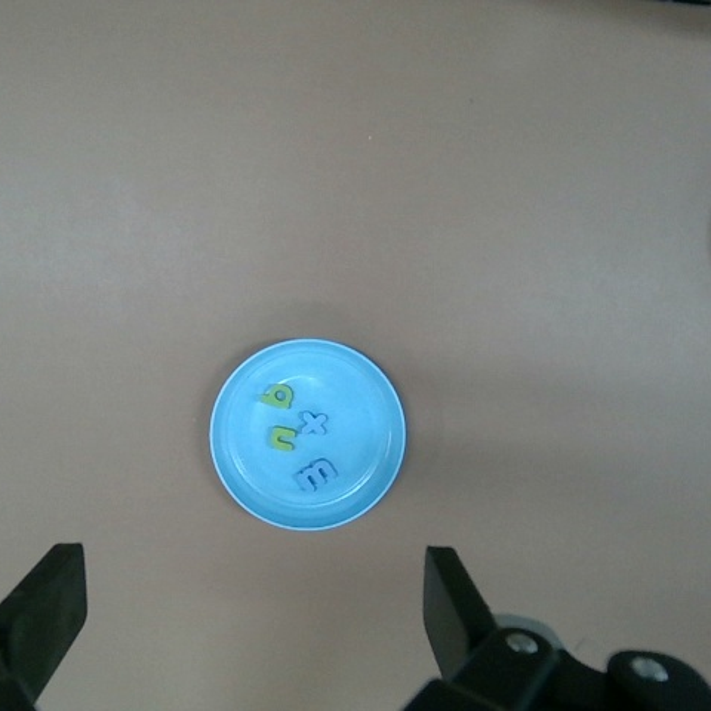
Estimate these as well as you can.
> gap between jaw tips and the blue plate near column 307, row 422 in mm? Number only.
444
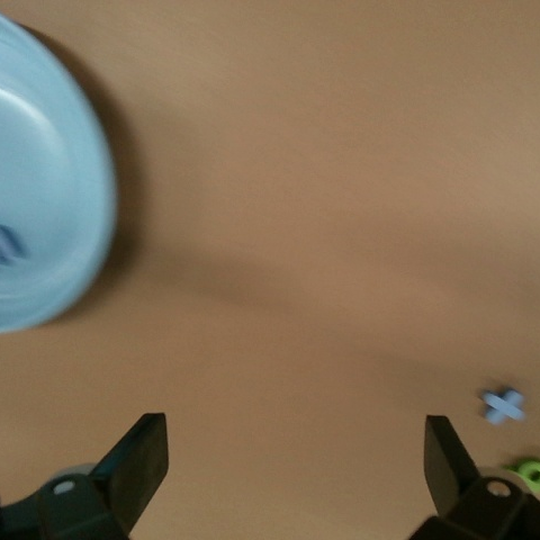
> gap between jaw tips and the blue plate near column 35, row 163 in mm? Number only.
243
